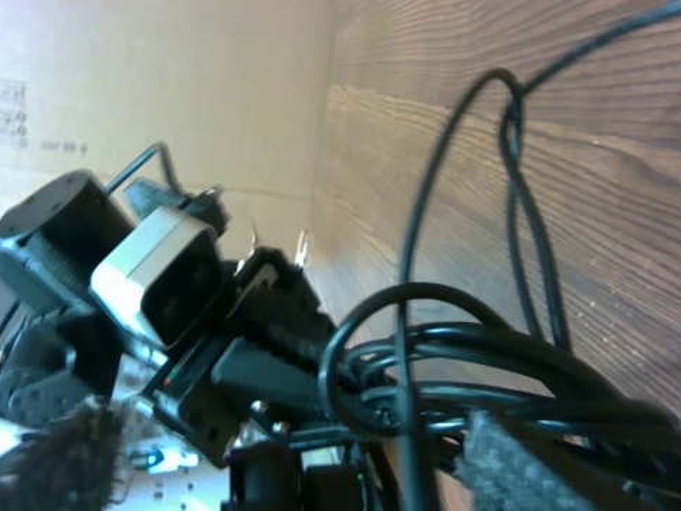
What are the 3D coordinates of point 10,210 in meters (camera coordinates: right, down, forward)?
(-0.176, -0.024, 0.229)

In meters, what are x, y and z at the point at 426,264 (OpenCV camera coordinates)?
(0.080, 0.009, 0.443)

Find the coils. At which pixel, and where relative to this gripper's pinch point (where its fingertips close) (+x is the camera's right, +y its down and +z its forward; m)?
(488, 355), offset (0.056, -0.002, 0.059)

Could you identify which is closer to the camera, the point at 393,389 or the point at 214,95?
the point at 393,389

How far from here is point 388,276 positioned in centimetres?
52.7

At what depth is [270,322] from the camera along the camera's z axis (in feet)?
0.664

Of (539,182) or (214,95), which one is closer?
(539,182)

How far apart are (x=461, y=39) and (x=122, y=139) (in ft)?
2.105

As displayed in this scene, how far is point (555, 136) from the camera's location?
0.960 feet

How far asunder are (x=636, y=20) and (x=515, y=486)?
0.257 metres

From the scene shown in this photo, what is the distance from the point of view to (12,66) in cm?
71.9

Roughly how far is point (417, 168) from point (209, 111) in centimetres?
50.6

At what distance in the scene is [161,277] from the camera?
0.523 ft

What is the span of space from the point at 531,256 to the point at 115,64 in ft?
2.482

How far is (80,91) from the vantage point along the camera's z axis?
75.8 cm

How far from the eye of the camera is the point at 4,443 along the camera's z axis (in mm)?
281

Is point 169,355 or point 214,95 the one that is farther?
point 214,95

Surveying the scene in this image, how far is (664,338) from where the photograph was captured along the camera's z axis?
0.720ft
